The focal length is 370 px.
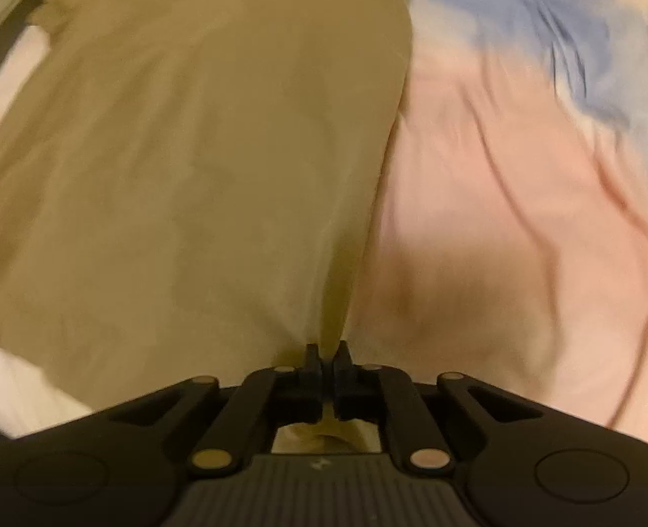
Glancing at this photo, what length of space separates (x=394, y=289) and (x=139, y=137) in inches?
7.55

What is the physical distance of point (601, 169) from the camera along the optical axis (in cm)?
17.5

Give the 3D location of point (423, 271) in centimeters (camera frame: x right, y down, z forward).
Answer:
(4.7, 0.4, 17.1)

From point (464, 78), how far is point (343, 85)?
0.077 metres

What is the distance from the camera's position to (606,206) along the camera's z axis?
16.7 centimetres

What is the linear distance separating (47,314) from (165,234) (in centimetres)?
11.2

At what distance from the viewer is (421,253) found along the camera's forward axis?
0.571ft

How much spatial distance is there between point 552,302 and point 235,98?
21.5cm

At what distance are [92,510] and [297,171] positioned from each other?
0.178 m

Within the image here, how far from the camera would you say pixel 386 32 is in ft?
0.710

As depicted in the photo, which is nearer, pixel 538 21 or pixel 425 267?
pixel 425 267

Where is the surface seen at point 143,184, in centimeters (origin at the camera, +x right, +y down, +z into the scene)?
(-11.2, -5.0, 21.0)

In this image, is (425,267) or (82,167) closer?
(425,267)

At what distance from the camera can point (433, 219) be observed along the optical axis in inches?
7.04

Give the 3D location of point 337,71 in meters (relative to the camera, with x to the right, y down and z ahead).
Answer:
(0.009, -0.120, 0.211)

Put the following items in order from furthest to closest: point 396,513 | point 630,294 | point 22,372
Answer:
point 22,372, point 630,294, point 396,513

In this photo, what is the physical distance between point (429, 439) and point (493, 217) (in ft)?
0.470

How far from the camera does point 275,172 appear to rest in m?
0.194

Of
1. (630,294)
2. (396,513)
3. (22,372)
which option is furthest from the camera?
(22,372)

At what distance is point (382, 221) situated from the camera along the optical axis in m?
0.179

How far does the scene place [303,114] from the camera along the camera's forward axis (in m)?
0.204

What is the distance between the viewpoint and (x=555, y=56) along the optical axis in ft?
0.645

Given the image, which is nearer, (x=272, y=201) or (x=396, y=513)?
(x=396, y=513)
